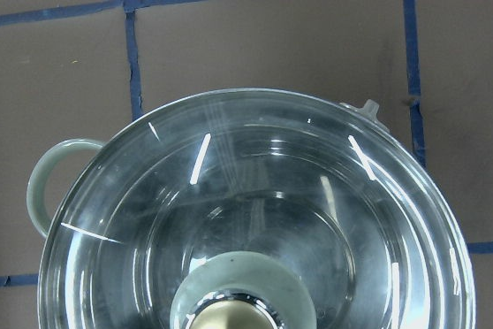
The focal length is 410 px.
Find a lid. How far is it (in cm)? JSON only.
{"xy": [288, 177], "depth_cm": 28.8}
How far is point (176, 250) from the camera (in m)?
0.31
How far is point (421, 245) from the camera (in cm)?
23.2
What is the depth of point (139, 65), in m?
0.36
